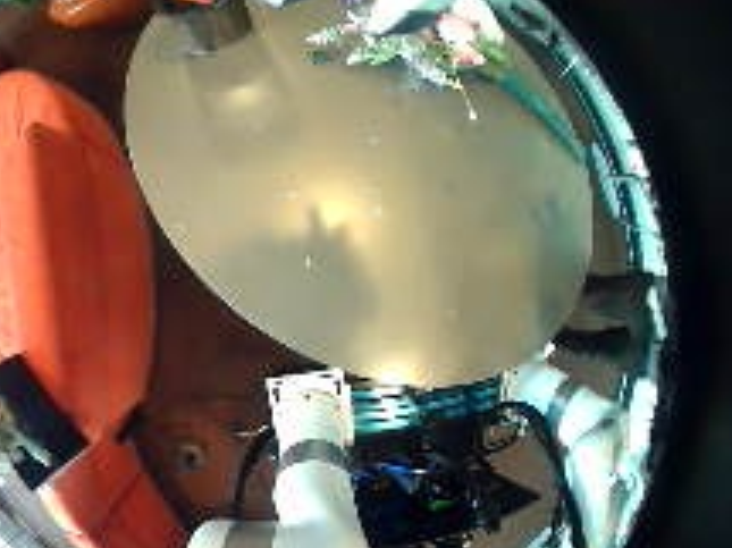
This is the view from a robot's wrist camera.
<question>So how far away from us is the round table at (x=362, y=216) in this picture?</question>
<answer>about 0.337 m</answer>
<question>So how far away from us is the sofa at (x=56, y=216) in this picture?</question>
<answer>about 0.319 m</answer>
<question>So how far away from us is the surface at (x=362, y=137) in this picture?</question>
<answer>about 0.335 m</answer>
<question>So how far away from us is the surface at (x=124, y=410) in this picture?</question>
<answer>about 0.564 m</answer>
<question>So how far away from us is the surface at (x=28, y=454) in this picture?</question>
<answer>about 0.135 m</answer>
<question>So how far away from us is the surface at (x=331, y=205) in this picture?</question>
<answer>about 0.327 m</answer>
